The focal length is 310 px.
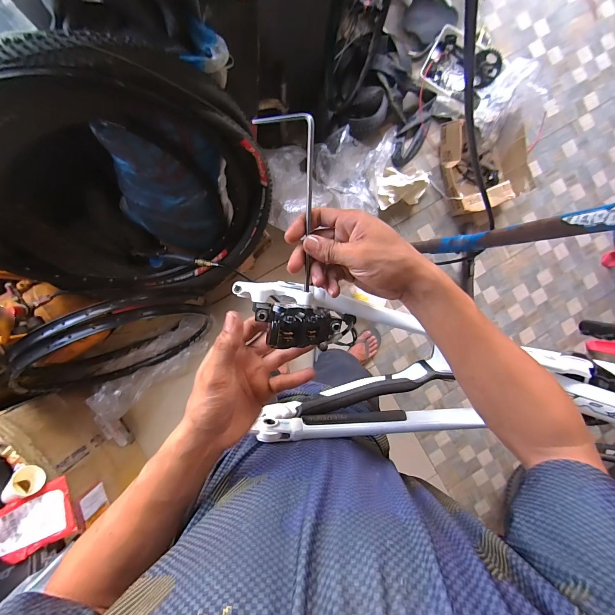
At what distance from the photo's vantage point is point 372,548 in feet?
0.688

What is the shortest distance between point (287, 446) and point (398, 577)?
19.9 cm

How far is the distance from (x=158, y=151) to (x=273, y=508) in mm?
750

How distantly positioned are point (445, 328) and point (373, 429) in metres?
0.168

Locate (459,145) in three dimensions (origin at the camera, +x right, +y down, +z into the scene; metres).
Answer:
(0.627, -0.671, 1.287)

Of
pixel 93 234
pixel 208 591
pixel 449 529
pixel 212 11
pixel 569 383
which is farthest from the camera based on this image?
pixel 93 234

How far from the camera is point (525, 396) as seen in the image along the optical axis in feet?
0.965

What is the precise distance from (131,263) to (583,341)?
201.3cm

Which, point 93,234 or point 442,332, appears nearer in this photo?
point 442,332

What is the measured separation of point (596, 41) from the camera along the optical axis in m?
1.415

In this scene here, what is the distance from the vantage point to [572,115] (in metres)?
1.446

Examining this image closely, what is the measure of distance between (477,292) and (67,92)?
1.512 meters

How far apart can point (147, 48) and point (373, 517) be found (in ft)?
2.457

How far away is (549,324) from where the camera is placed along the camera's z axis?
146.8cm

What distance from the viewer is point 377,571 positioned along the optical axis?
192mm

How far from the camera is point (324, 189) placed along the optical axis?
128.9 centimetres

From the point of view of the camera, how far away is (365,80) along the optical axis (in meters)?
1.250

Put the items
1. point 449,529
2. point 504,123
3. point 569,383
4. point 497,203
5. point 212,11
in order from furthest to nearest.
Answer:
point 497,203 → point 504,123 → point 212,11 → point 569,383 → point 449,529

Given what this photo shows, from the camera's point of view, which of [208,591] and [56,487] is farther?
[56,487]

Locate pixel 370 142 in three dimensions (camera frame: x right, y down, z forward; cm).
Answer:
(27.9, -73.1, 138.0)

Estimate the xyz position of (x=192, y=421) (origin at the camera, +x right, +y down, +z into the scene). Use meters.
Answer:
(-0.106, 0.105, 0.285)

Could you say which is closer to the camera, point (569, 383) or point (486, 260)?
point (569, 383)

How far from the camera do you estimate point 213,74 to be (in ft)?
2.113
